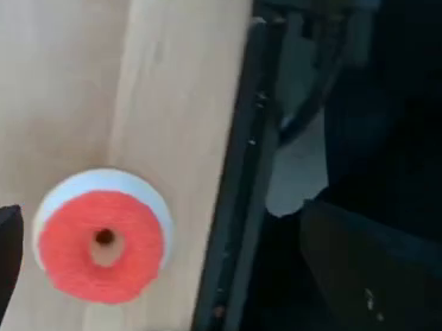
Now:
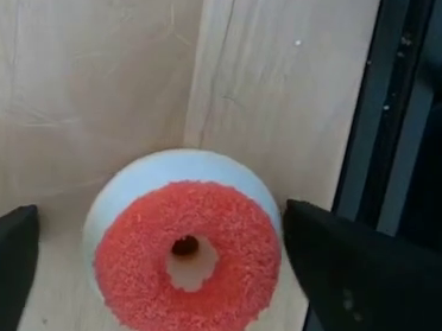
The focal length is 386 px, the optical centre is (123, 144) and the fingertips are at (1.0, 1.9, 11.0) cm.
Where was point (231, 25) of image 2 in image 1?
[140, 84]
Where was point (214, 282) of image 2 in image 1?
[121, 260]
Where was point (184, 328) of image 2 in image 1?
[99, 290]
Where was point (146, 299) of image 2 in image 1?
[73, 271]
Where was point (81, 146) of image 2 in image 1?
[35, 165]
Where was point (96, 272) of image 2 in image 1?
[39, 251]
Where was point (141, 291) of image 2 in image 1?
[70, 265]
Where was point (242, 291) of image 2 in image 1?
[138, 265]
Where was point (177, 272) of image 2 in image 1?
[98, 253]
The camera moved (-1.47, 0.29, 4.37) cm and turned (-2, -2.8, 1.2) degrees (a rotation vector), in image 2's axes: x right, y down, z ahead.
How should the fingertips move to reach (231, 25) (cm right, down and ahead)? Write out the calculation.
Match in image 1: (140, 84)
Lens distortion: small
Corrected for the turn = (140, 84) rotated by (2, 2.8, -1.2) degrees = (158, 69)
Shift in x = 158 − 231 = -73 px
Pixels from centre = 158 − 123 = 35 px
Depth = (focal length × move right − pixels from centre × move ahead) / shift = (386 × (-1.47) − 35 × 4.37) / (-73) = (-567.42 − 152.95) / (-73) = -720.37 / (-73) = 9.9 cm
Right of the camera = (x − centre x) × depth / focal length = (231 − 123) × 9.9 / 386 = 2.8 cm
Down from the camera = (y − centre y) × depth / focal length = (25 − 144) × 9.9 / 386 = -3.1 cm
Offset = (right, down, depth) − fingertips = (2.8, -3.1, 9.9) − (1.0, 1.9, 11.0) = (1.8, -5.0, -1.1) cm
Would closing now pinch that exact spot? no
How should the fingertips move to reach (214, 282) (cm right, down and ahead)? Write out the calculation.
Match in image 1: (121, 260)
Lens distortion: small
Corrected for the turn = (121, 260) rotated by (2, 2.8, -1.2) degrees = (142, 245)
Shift in x = 142 − 214 = -72 px
Pixels from centre = 142 − 123 = 19 px
Depth = (focal length × move right − pixels from centre × move ahead) / shift = (386 × (-1.47) − 19 × 4.37) / (-72) = (-567.42 − 83.03) / (-72) = -650.45 / (-72) = 9.0 cm
Right of the camera = (x − centre x) × depth / focal length = (214 − 123) × 9.0 / 386 = 2.1 cm
Down from the camera = (y − centre y) × depth / focal length = (282 − 144) × 9.0 / 386 = 3.2 cm
Offset = (right, down, depth) − fingertips = (2.1, 3.2, 9.0) − (1.0, 1.9, 11.0) = (1.1, 1.3, -2.0) cm
Would closing now pinch that exact spot? yes
